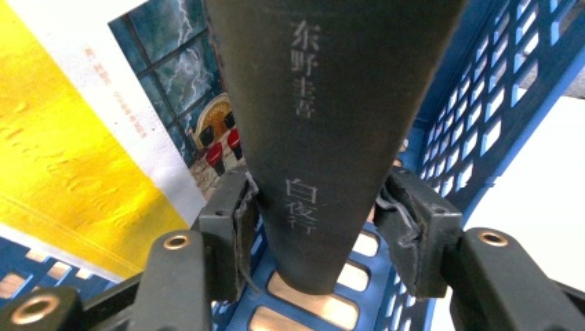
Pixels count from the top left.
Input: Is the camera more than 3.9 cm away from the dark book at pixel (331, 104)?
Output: Yes.
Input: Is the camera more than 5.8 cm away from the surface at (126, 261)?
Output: Yes.
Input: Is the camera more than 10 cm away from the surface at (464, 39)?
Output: Yes.
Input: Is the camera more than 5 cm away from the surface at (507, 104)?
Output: Yes.
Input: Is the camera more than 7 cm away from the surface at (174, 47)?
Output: Yes.
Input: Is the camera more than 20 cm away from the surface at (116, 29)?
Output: No.
